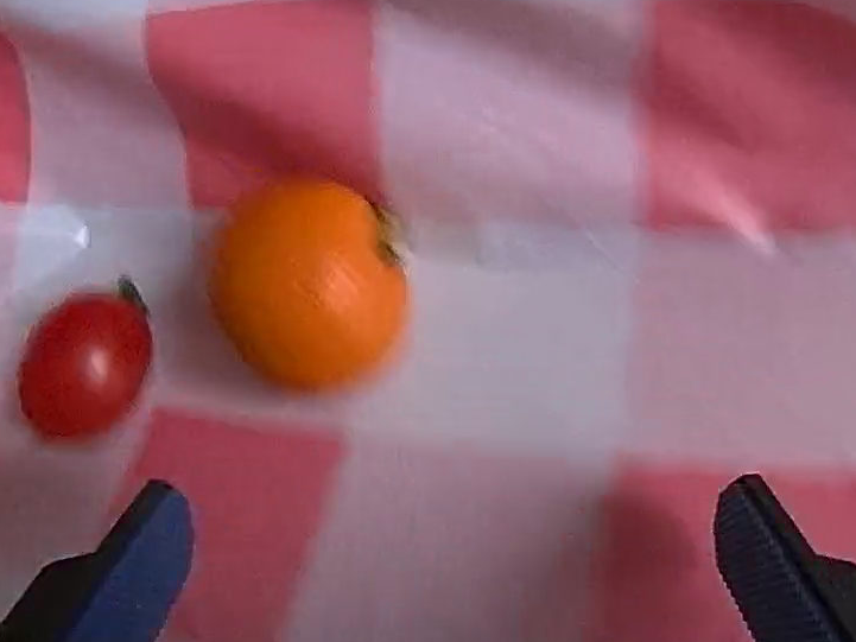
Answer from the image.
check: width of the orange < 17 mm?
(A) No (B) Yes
A
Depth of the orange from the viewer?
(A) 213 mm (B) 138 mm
B
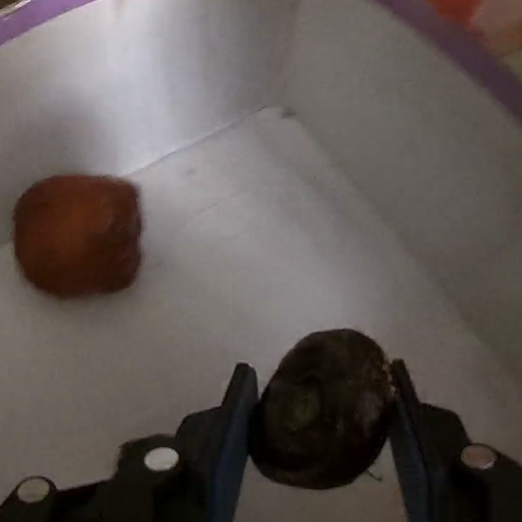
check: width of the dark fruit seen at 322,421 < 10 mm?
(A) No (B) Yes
A
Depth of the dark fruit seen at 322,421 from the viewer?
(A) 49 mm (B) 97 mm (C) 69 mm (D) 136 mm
B
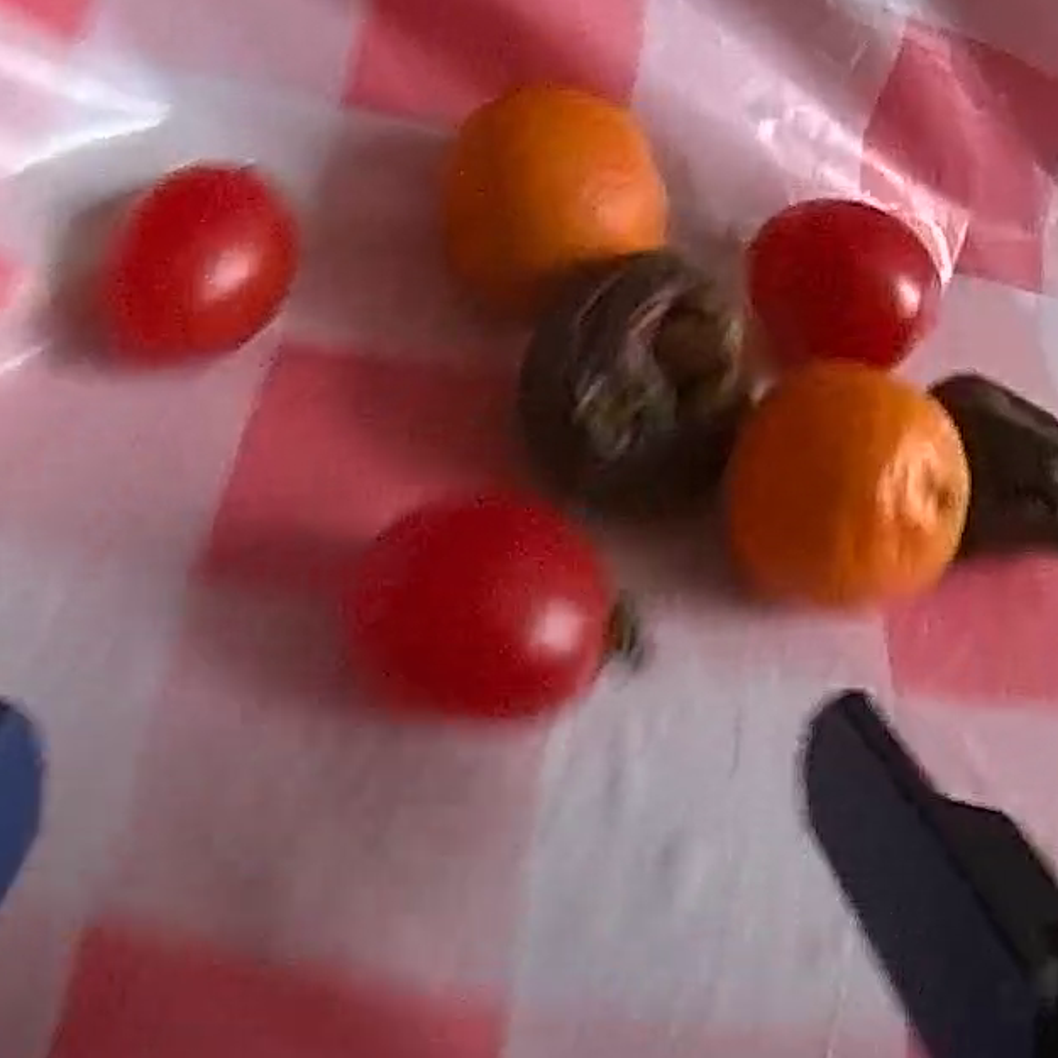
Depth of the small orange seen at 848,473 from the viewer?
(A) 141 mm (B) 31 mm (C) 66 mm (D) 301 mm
A
